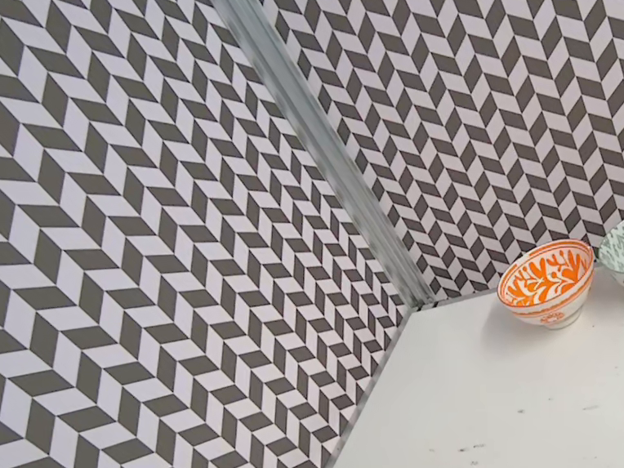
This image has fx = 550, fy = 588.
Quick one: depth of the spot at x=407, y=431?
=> 57.9 centimetres.
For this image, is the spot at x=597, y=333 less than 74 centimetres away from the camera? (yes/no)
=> Yes.
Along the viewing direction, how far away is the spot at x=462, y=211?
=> 73.4 centimetres.
